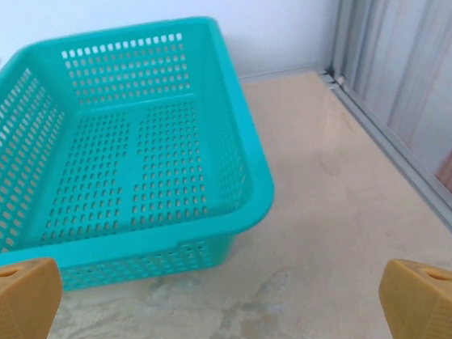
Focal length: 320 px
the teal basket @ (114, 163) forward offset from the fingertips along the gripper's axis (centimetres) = 27.0
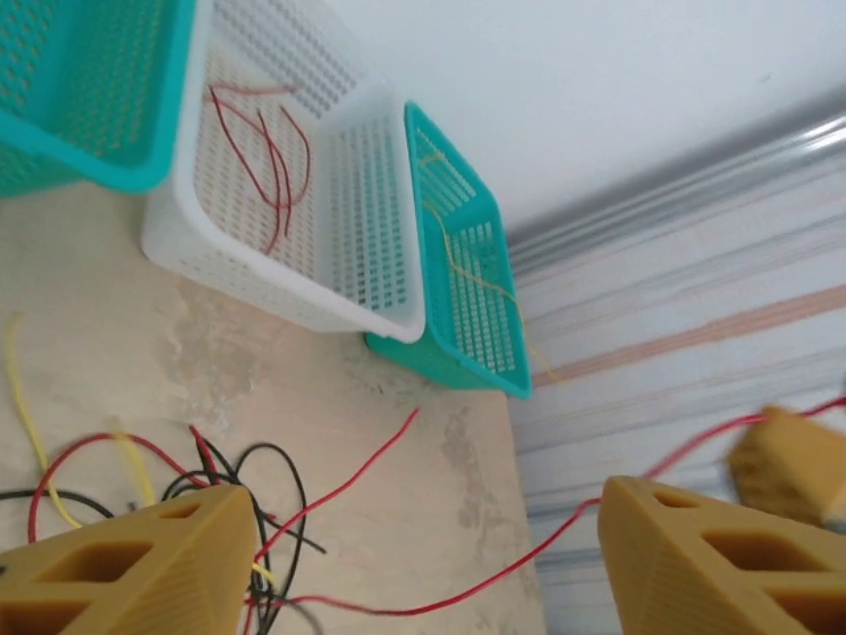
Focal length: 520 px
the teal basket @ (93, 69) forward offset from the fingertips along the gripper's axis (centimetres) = 31.1
